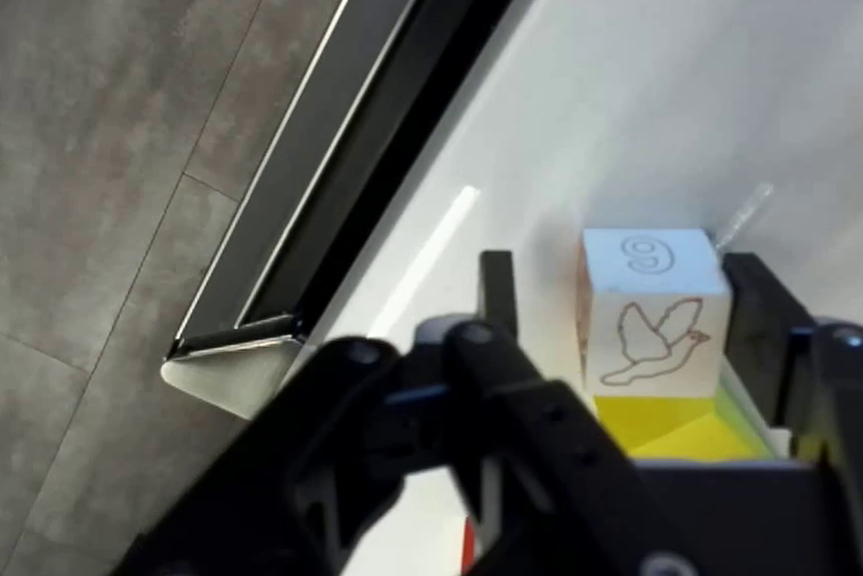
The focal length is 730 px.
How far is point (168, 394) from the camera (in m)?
1.32
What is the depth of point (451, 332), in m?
0.13
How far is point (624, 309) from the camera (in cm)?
16.0
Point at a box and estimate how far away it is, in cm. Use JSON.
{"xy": [656, 297], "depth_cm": 15.7}
